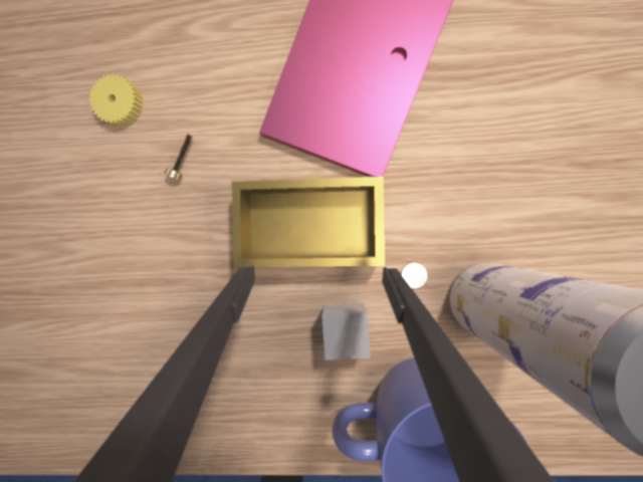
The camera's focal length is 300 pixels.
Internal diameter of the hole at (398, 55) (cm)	1.2
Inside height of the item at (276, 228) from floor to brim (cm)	2.3
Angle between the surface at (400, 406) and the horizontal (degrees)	89
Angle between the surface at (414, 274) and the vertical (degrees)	90
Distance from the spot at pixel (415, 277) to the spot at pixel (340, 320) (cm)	6.8
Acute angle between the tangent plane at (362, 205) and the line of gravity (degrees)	90
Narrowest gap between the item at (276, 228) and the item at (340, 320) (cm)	3.1
